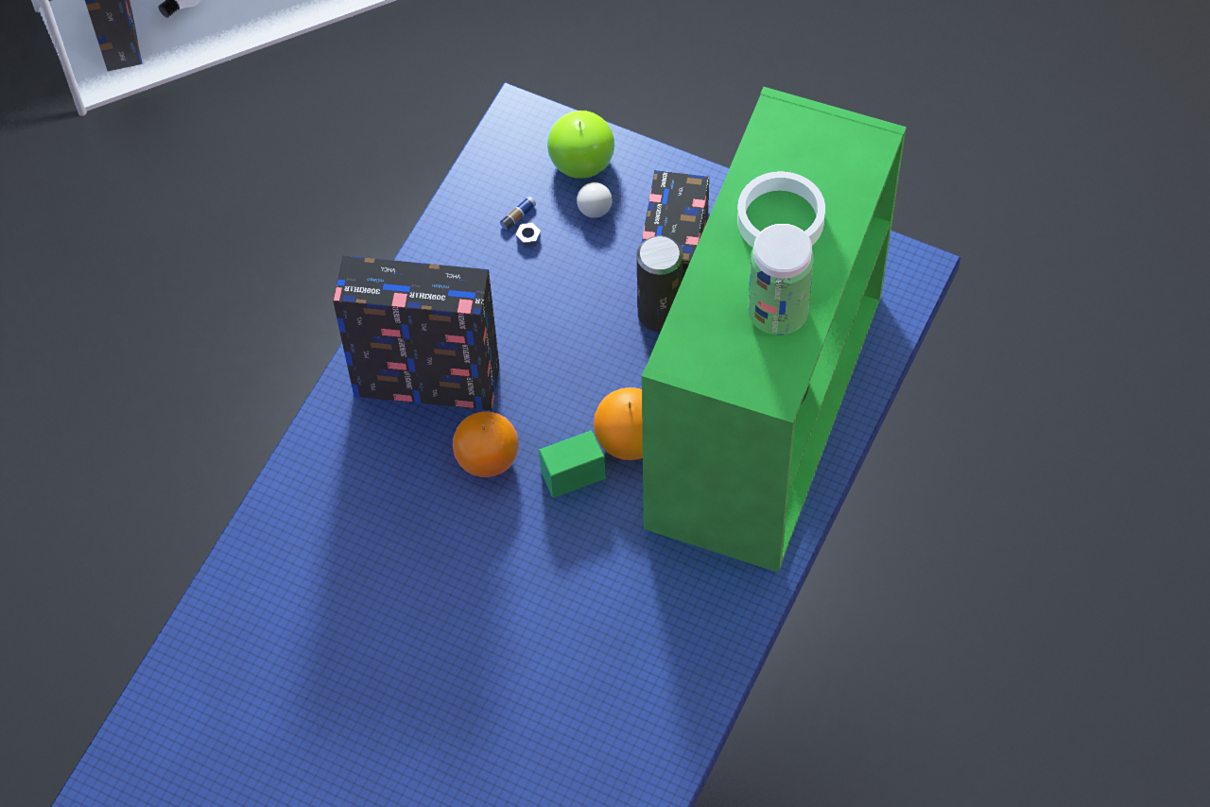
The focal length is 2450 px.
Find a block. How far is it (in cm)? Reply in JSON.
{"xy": [572, 464], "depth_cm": 276.1}
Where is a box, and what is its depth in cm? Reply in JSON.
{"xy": [418, 332], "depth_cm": 272.6}
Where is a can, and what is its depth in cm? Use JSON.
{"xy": [657, 280], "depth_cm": 280.7}
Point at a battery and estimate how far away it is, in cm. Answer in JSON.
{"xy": [517, 213], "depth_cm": 298.3}
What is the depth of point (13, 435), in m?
3.722
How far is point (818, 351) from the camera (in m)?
2.493
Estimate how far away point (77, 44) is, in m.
4.079
